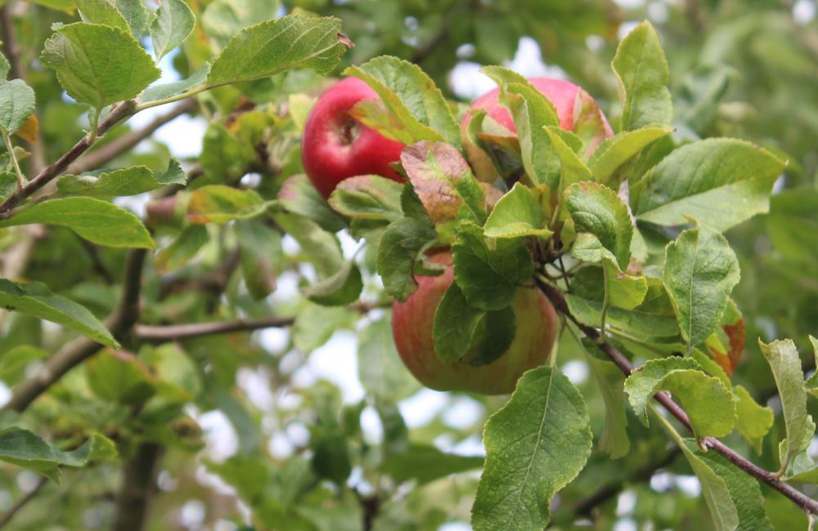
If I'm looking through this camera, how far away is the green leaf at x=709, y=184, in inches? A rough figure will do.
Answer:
It's roughly 27 inches from the lens.
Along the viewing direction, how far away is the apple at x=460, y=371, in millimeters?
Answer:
699 millimeters, roughly.
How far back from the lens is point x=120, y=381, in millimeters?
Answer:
Point x=120, y=381 sits about 895 millimeters away.
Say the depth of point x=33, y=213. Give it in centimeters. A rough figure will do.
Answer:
Point x=33, y=213 sits about 60 centimeters away.
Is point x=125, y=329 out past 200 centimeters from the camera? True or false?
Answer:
false
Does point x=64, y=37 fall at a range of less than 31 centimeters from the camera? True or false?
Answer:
false
